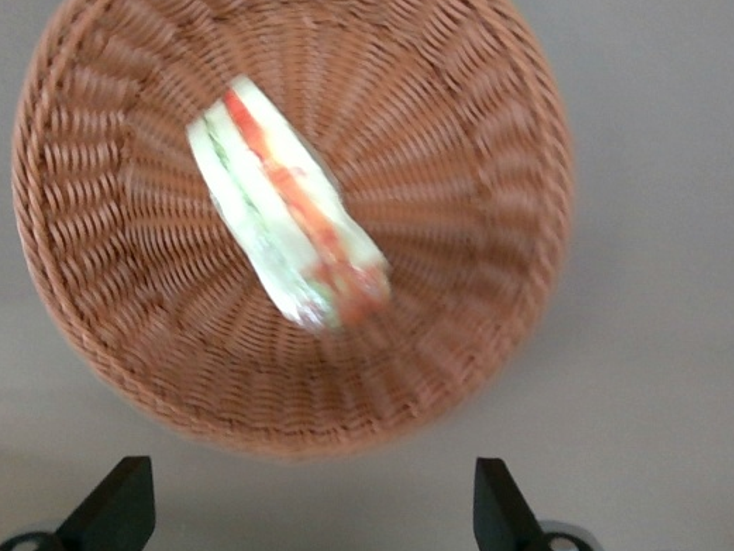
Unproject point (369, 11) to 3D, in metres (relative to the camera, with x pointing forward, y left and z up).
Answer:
(0.300, -0.001, 0.143)

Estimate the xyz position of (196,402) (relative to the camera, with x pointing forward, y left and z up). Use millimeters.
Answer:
(318, 101, -75)

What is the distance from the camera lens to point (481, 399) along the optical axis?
37.2cm

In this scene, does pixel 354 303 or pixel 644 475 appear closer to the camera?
pixel 354 303

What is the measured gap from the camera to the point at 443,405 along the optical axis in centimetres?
31.2

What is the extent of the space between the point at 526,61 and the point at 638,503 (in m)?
0.32

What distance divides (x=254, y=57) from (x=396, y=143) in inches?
3.70

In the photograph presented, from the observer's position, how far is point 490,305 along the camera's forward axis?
0.32 m

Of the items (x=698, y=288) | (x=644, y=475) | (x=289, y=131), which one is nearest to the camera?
(x=289, y=131)

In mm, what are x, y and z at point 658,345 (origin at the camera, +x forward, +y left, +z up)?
(365, -194, -47)

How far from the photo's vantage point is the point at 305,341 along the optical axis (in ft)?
1.13

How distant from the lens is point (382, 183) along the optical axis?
324 millimetres

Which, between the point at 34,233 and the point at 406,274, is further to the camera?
the point at 406,274

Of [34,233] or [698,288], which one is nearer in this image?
[34,233]

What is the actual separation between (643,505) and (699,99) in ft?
0.92

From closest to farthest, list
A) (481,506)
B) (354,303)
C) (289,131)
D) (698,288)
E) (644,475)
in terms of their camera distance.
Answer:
(481,506), (354,303), (289,131), (698,288), (644,475)

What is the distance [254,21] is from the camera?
0.31 meters

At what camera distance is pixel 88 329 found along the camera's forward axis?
0.30 m

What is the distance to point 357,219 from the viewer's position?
32.7 centimetres

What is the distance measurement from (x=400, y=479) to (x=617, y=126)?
0.895ft

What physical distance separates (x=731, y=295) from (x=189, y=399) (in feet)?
1.15

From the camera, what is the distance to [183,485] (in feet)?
1.26

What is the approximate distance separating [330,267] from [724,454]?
336 millimetres
